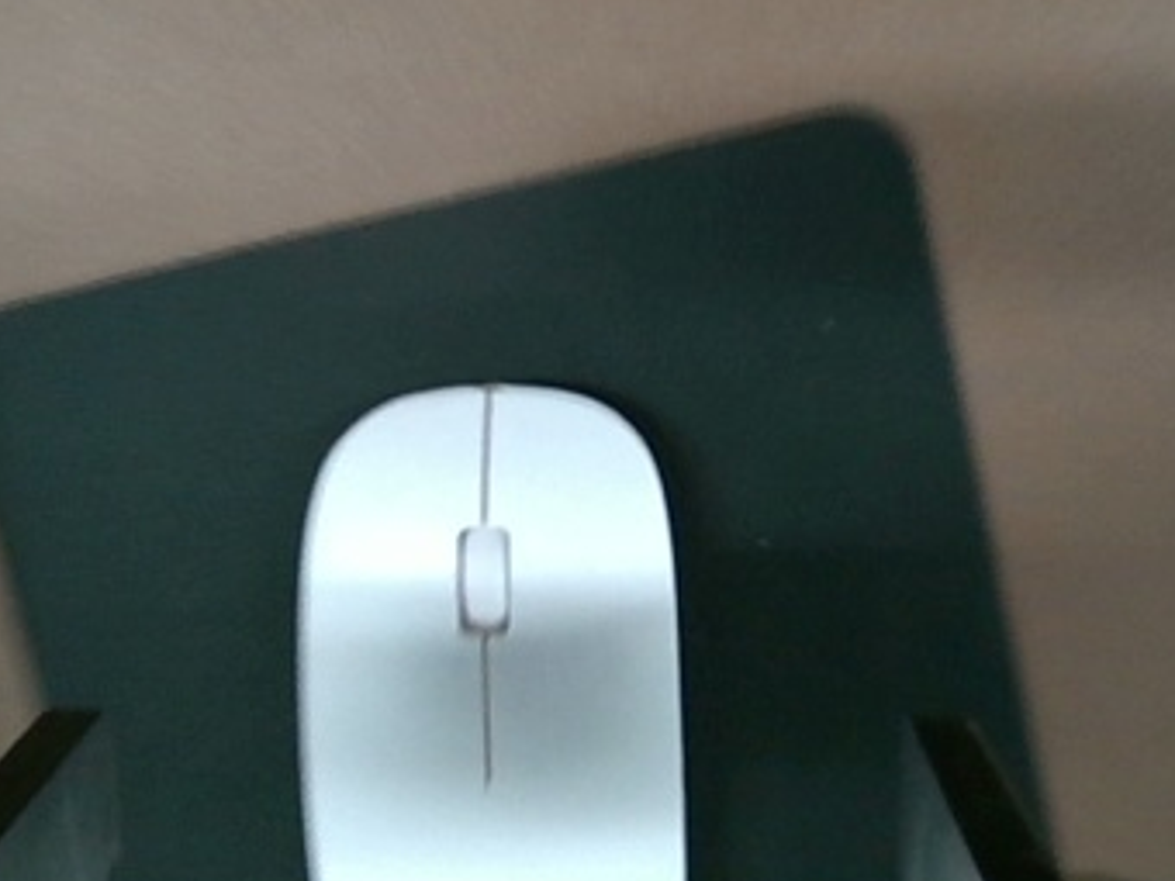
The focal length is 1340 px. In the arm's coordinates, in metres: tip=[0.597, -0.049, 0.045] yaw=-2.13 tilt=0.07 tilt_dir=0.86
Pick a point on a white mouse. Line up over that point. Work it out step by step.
White mouse: at (489, 716)
Where the gripper would land: (538, 683)
Error right in the picture ≈ -0.008 m
Error up in the picture ≈ -0.005 m
Picture right, in the arm's axes = (cos(yaw), sin(yaw)) = (cos(-2.13), sin(-2.13)) = (-0.531, -0.848)
Picture up, in the arm's axes = (-sin(yaw), cos(yaw)) = (0.848, -0.531)
Move = error right * picture right + error up * picture up = -0.008 * (-0.531, -0.848) + (-0.005) * (0.848, -0.531) = (0.000, 0.009) m
Goal = tip + move = (0.597, -0.049) + (0.000, 0.009) = (0.597, -0.040) m
Distance to move = sqrt(0.000^2 + 0.009^2) = 0.009 m
Lined up already (within 0.02 m)? 0.009 < 0.02, so yes
